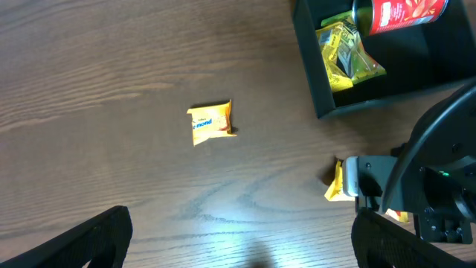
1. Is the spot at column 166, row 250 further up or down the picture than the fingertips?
In the picture, the spot at column 166, row 250 appears further down.
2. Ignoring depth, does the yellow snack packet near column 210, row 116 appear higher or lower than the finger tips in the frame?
The yellow snack packet near column 210, row 116 is higher in the frame.
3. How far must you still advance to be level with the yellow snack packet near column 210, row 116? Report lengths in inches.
Estimated 11.3 in.
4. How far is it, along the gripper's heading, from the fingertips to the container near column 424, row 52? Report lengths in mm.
Approximately 332 mm.
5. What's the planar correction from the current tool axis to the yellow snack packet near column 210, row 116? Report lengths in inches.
It's 1.8 in to the left and 2.8 in down in the gripper's frame.
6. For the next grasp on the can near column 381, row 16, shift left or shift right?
Confirmed: right.
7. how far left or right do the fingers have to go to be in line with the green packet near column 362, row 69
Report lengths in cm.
Just about 18.3 cm to the right.
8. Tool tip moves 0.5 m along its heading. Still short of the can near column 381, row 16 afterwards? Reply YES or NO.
NO
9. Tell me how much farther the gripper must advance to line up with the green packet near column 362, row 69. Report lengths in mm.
Still 295 mm.
